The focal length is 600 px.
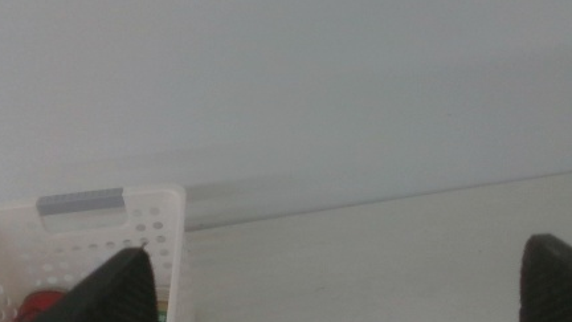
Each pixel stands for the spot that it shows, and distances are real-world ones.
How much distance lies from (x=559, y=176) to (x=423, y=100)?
0.759 ft

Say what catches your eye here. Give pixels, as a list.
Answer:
- red can [40, 308]

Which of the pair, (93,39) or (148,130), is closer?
(93,39)

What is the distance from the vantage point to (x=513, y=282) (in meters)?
0.612

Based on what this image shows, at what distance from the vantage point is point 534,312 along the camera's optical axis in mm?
112

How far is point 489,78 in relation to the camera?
2.104 feet

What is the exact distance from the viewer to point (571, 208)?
69.6 cm

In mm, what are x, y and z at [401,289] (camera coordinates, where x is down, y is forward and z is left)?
(131, 615, -118)

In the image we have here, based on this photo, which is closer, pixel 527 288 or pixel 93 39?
pixel 527 288

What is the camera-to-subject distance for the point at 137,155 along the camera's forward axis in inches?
25.31

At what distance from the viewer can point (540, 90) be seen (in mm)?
659

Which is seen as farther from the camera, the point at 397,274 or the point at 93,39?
the point at 397,274

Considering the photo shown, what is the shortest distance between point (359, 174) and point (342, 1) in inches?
8.48

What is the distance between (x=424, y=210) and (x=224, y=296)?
253 millimetres

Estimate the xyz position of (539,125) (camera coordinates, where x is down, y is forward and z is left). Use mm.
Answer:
(-42, 686, -296)

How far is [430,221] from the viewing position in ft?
2.274

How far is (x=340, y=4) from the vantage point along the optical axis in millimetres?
569

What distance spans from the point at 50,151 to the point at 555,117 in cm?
55.5
